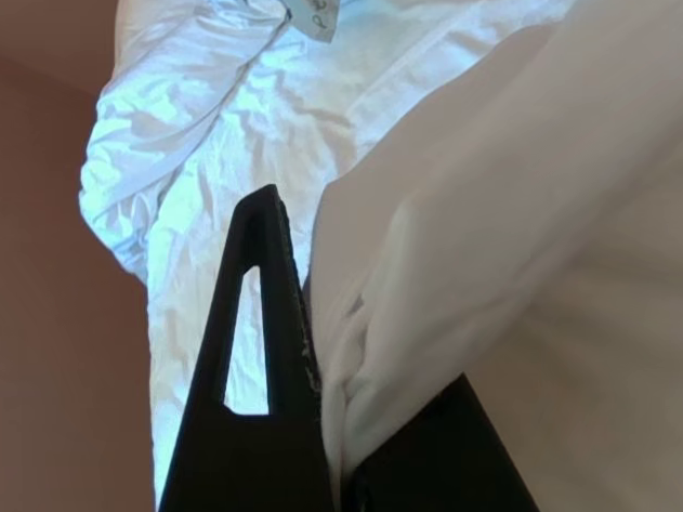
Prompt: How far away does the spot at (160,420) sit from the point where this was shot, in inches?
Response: That's 42.5 in.

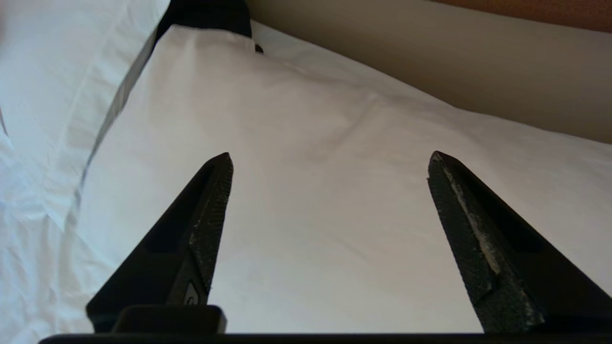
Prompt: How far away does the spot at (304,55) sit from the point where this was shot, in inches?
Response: That's 25.0 in.

